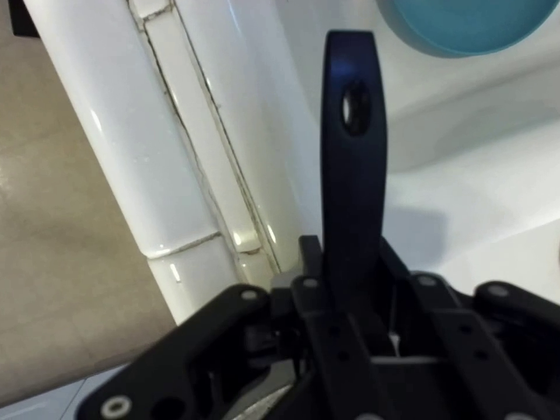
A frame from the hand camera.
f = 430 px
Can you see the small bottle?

No

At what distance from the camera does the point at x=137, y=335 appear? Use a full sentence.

In this image, the depth of the point at x=137, y=335 is roughly 49.5 inches.

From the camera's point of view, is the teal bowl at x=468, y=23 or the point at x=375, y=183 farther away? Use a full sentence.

Of the point at x=375, y=183 and the teal bowl at x=468, y=23, the more remote from the camera is the teal bowl at x=468, y=23.

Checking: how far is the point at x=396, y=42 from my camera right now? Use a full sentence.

Looking through the camera, the point at x=396, y=42 is about 14.2 inches away.

